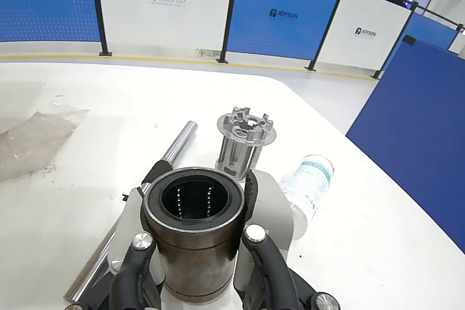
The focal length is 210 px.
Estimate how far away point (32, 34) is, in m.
2.025
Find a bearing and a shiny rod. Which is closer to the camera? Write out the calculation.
Bearing: at (195, 242), depth ≈ 9.0 cm
Shiny rod: at (175, 145), depth ≈ 24.0 cm
Comparison: 9.0 < 24.0
Closer to the camera: bearing
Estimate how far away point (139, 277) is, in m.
0.073
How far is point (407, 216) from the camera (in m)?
0.225
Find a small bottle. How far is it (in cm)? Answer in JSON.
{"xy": [308, 184], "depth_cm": 17.5}
